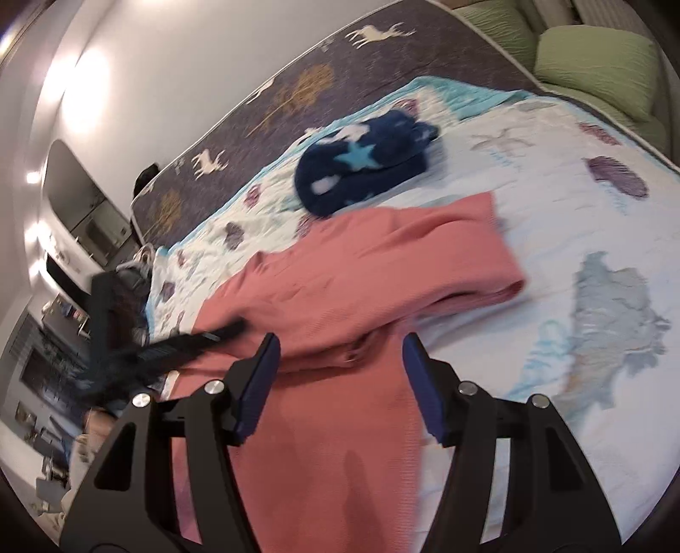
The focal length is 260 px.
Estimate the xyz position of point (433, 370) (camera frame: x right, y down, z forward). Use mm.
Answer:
(33, 36, 84)

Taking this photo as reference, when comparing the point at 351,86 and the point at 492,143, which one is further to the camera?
the point at 351,86

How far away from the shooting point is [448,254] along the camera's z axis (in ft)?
0.600

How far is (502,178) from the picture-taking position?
245 mm

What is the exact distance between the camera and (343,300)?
226 mm

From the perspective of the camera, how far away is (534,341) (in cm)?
12.0

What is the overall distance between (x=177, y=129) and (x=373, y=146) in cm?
144.8

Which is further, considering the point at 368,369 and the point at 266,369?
the point at 368,369

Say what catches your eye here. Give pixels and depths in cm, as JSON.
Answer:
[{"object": "white quilt", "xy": [553, 204], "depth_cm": 18.5}, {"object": "dark grey cover", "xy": [340, 72], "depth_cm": 80.2}]

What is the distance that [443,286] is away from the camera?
161 millimetres

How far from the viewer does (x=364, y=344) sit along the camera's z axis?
179mm

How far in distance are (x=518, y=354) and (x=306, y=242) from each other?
11.56 inches

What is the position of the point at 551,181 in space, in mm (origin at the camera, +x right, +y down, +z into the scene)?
(239, -100, 211)

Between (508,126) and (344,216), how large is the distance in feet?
1.156

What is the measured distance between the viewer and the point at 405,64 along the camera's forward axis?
686 millimetres

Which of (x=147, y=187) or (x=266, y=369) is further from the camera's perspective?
(x=147, y=187)

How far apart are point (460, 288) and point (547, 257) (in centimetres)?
8.1

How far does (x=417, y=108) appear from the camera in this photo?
64.6 cm
